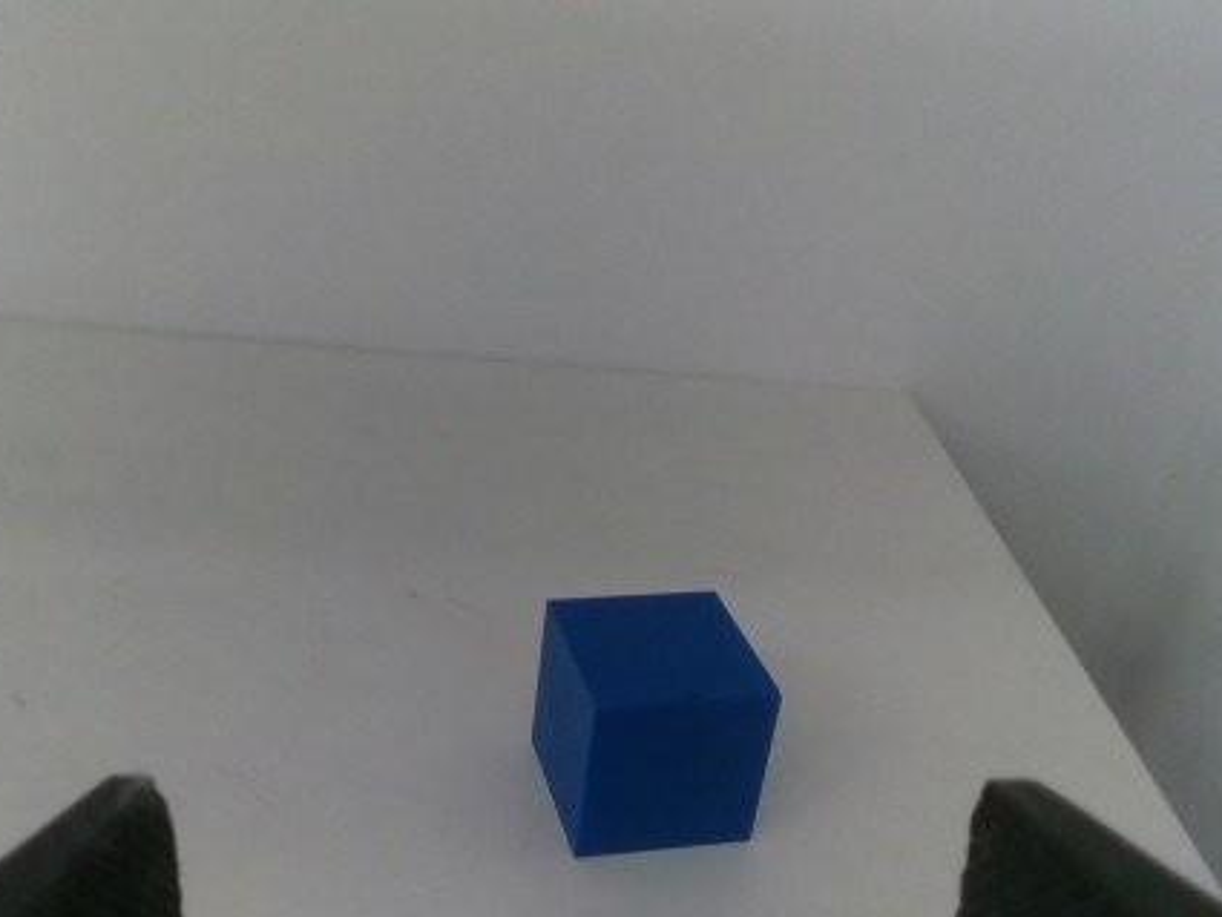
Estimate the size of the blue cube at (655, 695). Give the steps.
Real size ~ 6.9 cm
Opposite edges: (650, 597), (664, 849)
Size in the image = sqrt((664 - 650)**2 + (849 - 597)**2) = 252 px
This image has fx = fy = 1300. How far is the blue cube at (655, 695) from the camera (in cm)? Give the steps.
Distance = focal length * real size / size in the image = 1300 * 6.9 / 252 = 35.6 cm
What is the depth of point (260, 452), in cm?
53.0
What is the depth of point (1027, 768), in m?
0.401
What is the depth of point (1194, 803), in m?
0.609
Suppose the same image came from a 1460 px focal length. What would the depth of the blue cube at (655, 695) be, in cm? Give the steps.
Distance = focal length * real size / size in the image = 1460 * 6.9 / 252 = 40.0 cm
